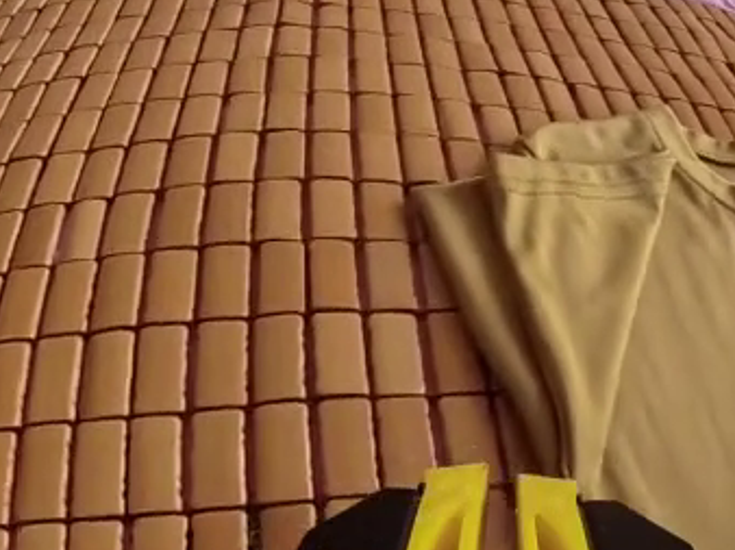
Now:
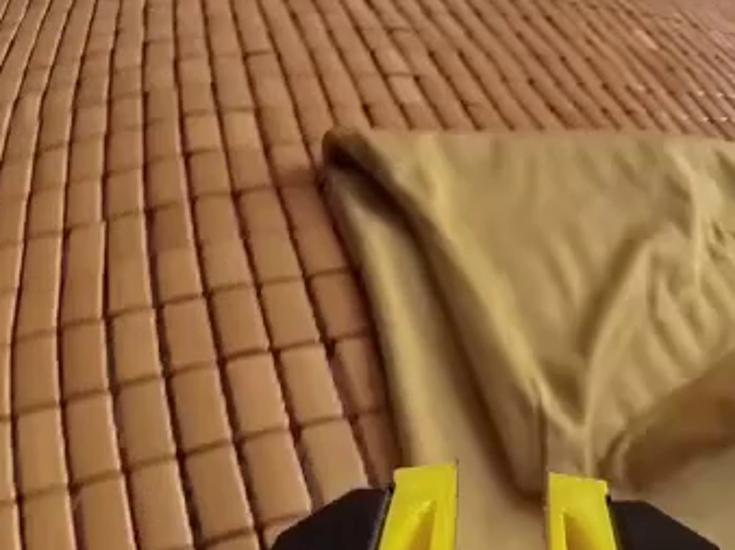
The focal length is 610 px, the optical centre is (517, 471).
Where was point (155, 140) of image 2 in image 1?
[266, 345]
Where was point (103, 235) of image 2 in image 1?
[184, 547]
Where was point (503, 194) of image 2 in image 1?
out of view
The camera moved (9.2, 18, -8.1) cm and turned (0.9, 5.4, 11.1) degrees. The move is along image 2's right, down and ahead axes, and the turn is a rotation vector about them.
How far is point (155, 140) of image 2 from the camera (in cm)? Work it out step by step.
Same point in image 1: (266, 345)
Lens distortion: too large to triangulate
Depth by eye ≈ 30.8 cm
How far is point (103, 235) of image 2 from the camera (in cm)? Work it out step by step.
Same point in image 1: (184, 547)
Lens distortion: too large to triangulate
Depth by eye ≈ 26.9 cm
